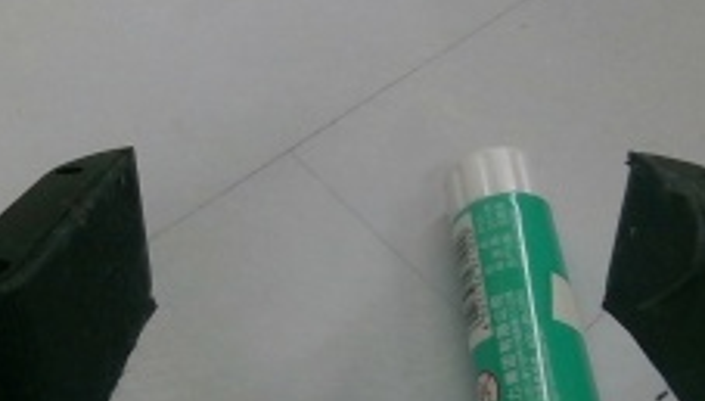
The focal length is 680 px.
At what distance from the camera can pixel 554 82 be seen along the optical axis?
8.61 inches

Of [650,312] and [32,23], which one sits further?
[32,23]

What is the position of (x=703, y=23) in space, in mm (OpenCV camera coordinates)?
(120, -60, 239)

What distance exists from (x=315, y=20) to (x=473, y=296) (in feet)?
0.394

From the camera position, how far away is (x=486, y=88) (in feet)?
0.707

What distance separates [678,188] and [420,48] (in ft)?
0.462

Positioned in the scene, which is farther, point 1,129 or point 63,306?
point 1,129

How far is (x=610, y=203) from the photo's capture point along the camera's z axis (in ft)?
0.630

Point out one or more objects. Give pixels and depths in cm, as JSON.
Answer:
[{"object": "glue stick", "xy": [529, 352], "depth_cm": 13.8}]

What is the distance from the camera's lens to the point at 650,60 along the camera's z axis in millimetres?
227

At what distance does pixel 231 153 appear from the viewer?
196 mm

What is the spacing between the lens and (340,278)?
0.570 ft

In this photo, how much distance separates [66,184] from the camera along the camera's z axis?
94mm

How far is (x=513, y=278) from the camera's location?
5.84 inches

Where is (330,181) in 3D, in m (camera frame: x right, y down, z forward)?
(-0.006, -0.005, 0.192)

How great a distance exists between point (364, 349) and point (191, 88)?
0.100 m

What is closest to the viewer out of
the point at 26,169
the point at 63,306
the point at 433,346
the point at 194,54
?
the point at 63,306
